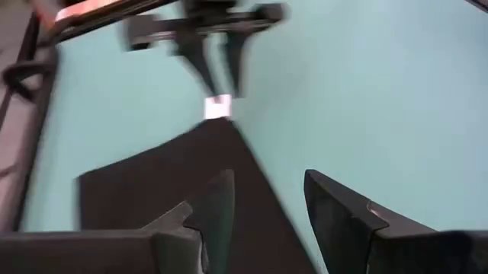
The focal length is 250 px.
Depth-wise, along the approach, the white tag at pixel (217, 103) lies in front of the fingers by 0.278 m.
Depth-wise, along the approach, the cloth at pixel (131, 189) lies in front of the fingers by 0.182 m.
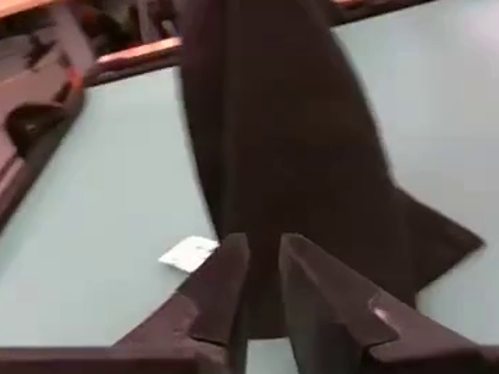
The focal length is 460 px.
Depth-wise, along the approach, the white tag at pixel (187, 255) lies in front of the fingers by 0.218 m.
